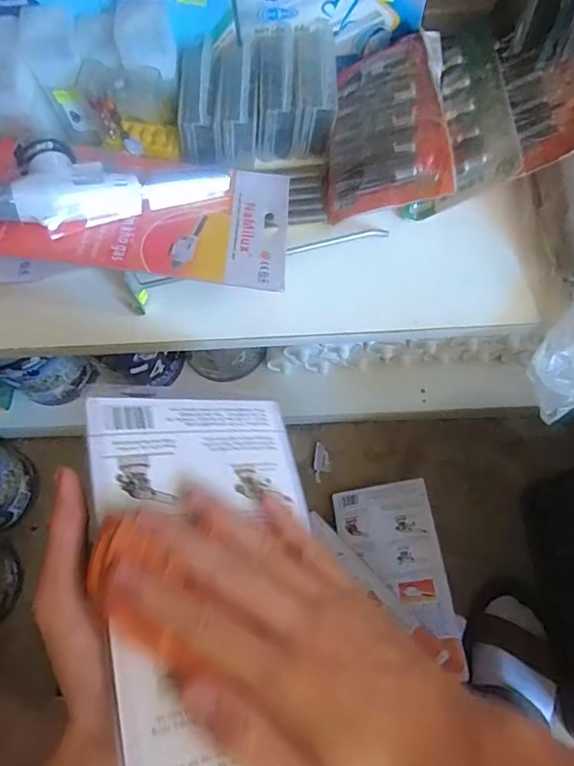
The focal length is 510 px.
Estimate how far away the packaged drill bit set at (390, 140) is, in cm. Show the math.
Edges: (402, 38), (402, 206)
Actual size ≈ 12.6 cm
Size in the image = 206 - 38 = 168 px
Distance from the camera = focal length × actual size / size in the image = 510 × 12.6 / 168 = 38.2 cm
